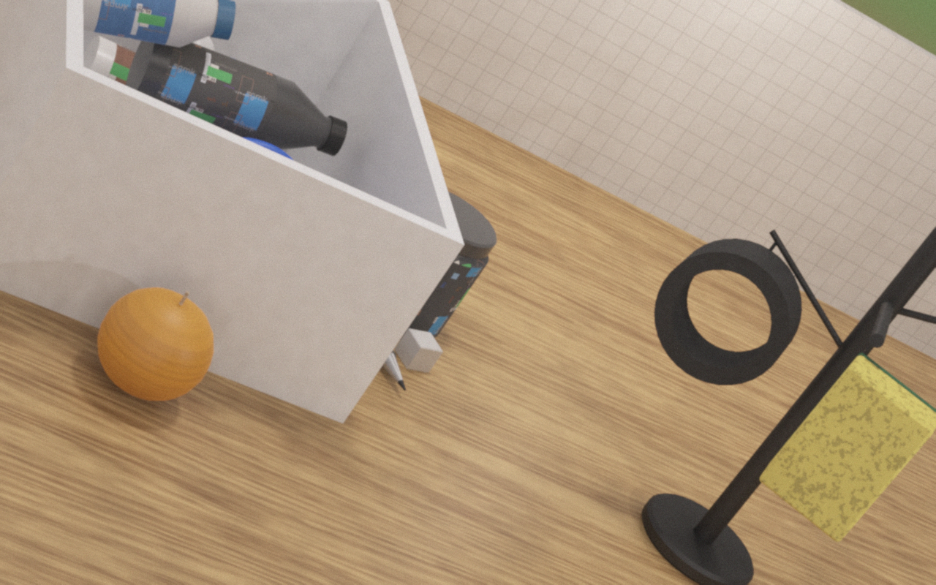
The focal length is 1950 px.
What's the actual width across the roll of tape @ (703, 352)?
0.10 meters

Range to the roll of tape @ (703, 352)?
1.50 meters

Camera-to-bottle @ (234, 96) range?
1.49 meters

